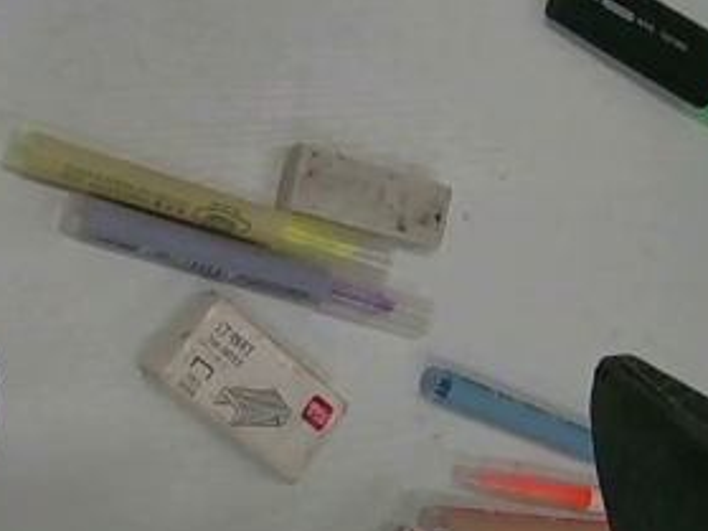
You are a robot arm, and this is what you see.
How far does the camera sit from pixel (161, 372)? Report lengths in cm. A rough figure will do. 27 centimeters, roughly.
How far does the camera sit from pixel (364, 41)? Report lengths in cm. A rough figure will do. 31 centimeters, roughly.
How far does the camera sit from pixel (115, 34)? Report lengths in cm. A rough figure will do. 28 centimeters, roughly.
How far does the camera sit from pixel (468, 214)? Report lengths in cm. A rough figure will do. 33 centimeters, roughly.
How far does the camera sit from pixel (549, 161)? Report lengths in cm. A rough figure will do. 35 centimeters, roughly.
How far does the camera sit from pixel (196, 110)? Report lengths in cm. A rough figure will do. 29 centimeters, roughly.
